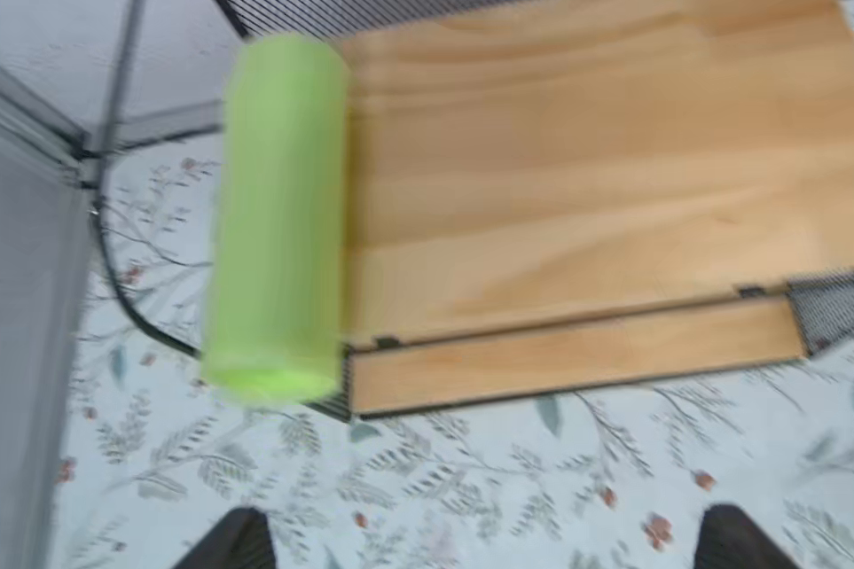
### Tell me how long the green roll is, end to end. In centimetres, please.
I'd put the green roll at 14.0cm.

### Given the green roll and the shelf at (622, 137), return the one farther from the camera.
The shelf is further.

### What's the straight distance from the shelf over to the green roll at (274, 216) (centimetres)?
approx 14.3cm

